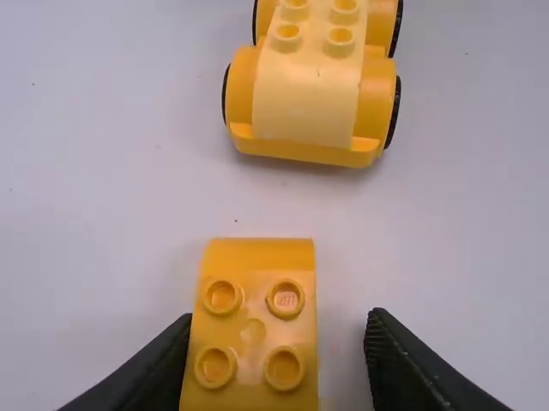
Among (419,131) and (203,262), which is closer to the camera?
(203,262)

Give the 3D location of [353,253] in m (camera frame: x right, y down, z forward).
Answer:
(0.025, 0.015, 0.114)

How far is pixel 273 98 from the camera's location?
10.5 centimetres

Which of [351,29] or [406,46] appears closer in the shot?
[351,29]

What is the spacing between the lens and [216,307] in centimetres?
8.6

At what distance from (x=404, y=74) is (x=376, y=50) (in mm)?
36

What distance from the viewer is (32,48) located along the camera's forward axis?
171mm

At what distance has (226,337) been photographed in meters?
0.081

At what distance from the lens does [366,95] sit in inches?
4.12

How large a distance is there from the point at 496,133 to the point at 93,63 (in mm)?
188

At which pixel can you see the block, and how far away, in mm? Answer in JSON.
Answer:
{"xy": [253, 343], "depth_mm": 81}

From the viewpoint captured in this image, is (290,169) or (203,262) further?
(290,169)

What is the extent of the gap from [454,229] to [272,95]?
0.078m

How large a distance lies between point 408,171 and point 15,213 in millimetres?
151

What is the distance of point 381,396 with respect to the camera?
0.269 feet

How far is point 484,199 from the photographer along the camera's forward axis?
0.402ft

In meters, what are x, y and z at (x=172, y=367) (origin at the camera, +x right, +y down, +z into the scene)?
(-0.024, 0.035, 0.072)

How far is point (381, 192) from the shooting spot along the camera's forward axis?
0.125 m
